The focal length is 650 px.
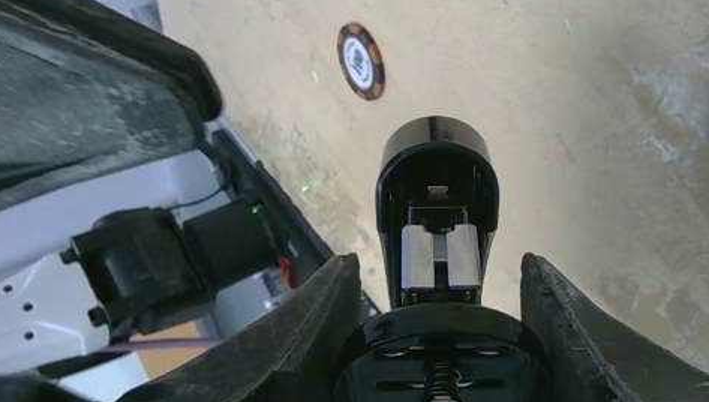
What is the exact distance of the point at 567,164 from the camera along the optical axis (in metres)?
0.231

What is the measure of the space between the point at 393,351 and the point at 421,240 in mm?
39

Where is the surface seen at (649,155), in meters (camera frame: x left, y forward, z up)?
(-0.094, 0.195, 0.014)

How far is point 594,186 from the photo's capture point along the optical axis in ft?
0.730

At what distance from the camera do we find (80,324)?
1.492 feet

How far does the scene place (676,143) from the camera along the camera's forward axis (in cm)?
18.5

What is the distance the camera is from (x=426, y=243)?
13.5 cm

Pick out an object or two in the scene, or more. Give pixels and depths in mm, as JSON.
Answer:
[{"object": "black stapler", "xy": [438, 158], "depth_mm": 144}]

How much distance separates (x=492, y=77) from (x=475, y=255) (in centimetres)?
13.3

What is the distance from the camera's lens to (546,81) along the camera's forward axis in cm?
22.4

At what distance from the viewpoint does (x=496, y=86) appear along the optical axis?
248mm

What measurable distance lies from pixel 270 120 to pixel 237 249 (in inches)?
4.21

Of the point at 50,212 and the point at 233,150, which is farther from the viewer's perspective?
the point at 50,212

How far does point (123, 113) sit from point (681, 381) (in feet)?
0.314

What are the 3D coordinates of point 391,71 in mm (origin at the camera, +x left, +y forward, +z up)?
(-19, 313, 62)

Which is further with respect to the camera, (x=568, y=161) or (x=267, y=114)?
(x=267, y=114)

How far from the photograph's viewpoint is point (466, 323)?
100 mm

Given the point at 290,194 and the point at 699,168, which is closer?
the point at 699,168
